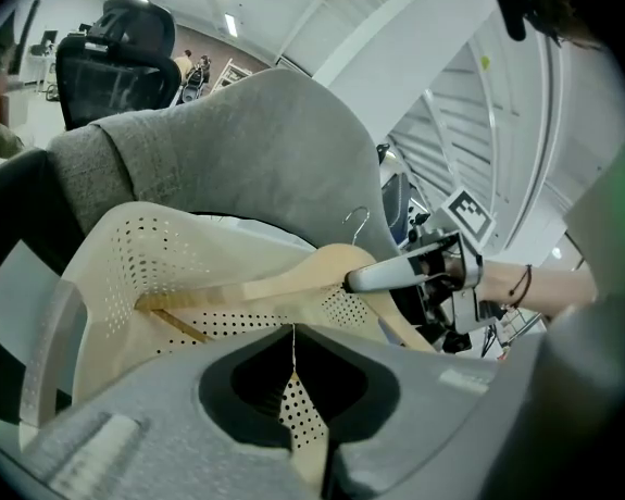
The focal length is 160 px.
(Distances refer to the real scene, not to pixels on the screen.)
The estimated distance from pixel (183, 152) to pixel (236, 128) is 7.6 cm.
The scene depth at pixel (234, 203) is 23.5 cm.
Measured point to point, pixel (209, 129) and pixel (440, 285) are 32.0 cm apart.
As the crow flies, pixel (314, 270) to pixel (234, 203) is 16.7 cm.
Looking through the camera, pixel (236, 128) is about 16.1 cm away.
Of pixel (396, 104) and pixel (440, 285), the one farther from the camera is pixel (396, 104).
